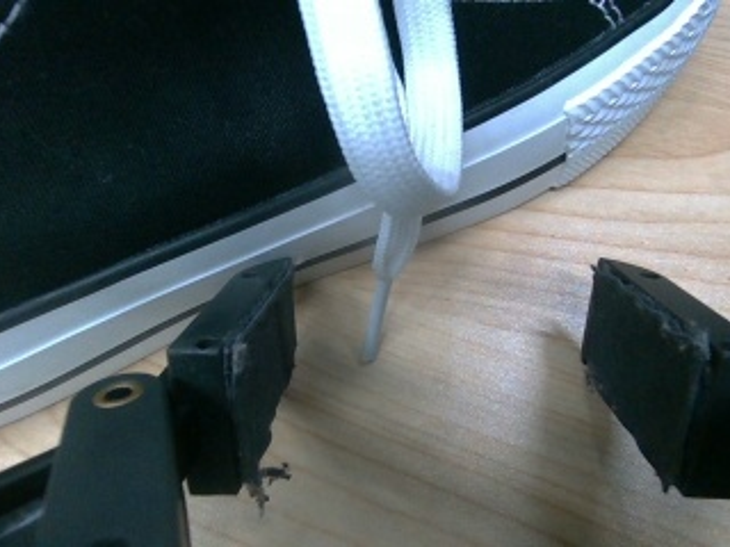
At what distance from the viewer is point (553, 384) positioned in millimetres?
105

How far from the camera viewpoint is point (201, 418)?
6.6cm

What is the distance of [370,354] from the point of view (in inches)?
4.30

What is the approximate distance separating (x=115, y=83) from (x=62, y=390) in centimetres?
6.5

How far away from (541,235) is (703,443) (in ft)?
0.222

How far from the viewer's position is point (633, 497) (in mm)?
93

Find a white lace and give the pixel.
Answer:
[400, 126]

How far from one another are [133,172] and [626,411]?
0.091 metres

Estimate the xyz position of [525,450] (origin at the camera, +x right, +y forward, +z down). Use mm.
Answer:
(33, 99, 36)

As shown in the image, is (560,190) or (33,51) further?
(560,190)

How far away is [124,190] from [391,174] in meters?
0.049

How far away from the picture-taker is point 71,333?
99 mm

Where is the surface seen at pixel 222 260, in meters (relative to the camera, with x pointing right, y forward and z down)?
(-0.028, 0.100, -0.003)

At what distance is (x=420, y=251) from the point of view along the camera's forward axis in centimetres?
12.3

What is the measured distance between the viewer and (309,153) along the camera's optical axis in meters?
0.095

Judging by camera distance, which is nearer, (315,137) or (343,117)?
(343,117)

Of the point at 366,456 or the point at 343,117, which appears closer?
the point at 343,117

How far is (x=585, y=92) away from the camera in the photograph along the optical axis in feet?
0.342
